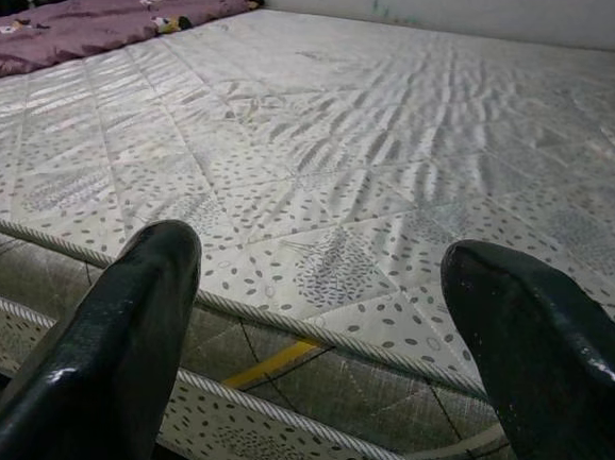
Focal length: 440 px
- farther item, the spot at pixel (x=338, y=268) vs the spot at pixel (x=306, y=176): the spot at pixel (x=306, y=176)
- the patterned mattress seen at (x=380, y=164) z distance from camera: 54.5 cm
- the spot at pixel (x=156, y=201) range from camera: 43.8 cm
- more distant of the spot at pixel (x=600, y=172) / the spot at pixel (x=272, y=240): the spot at pixel (x=600, y=172)
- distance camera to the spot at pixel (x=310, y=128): 62.6 cm
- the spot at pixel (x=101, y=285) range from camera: 6.9 cm
